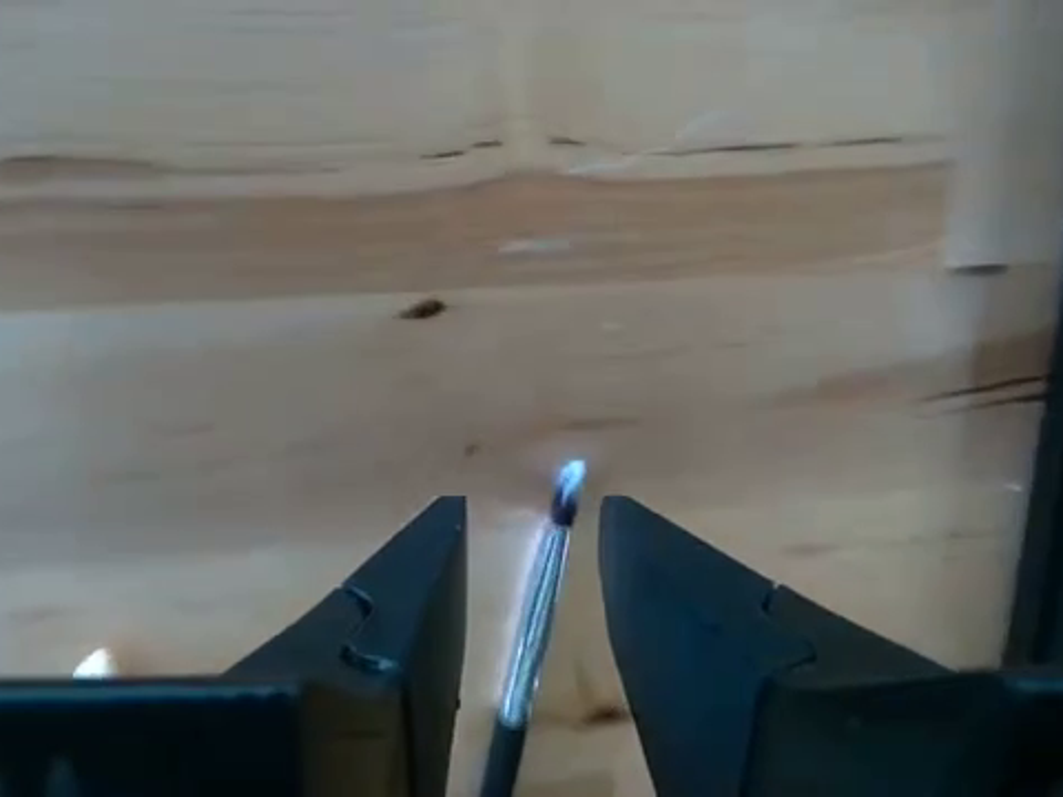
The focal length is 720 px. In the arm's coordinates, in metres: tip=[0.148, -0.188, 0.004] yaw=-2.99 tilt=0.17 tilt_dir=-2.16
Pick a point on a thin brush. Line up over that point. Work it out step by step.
Thin brush: at (548, 563)
Where the gripper would land: (523, 479)
Offset right in the image ~ 0.005 m
Offset up in the image ~ -0.017 m
Image right, in the arm's axes = (cos(yaw), sin(yaw)) = (cos(-2.99), sin(-2.99)) = (-0.989, -0.151)
Image up, in the arm's axes = (-sin(yaw), cos(yaw)) = (0.151, -0.989)
Move = offset right * image right + offset up * image up = 0.005 * (-0.989, -0.151) + (-0.017) * (0.151, -0.989) = (-0.008, 0.016) m
New position = tip + move = (0.148, -0.188) + (-0.008, 0.016) = (0.140, -0.172) m
Distance to move = sqrt((-0.008)**2 + 0.016**2) = 0.018 m
Lined up already (within 0.02 m)? 0.018 < 0.02, so yes
